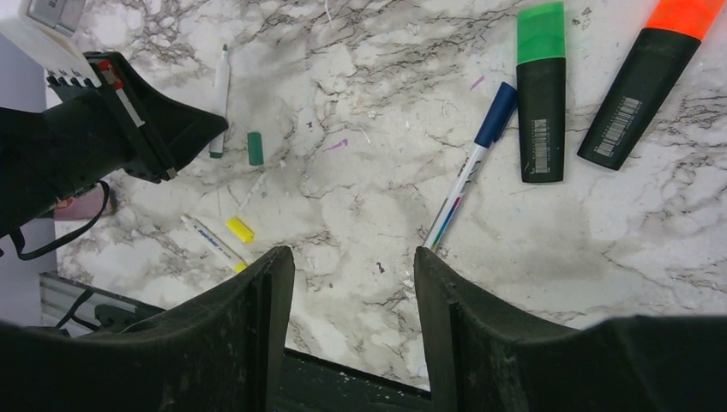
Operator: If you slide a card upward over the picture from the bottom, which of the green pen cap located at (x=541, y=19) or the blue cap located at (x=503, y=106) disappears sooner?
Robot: The blue cap.
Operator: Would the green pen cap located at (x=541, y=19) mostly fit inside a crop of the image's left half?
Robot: No.
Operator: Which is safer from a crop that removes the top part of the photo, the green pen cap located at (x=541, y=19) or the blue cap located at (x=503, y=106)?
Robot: The blue cap.
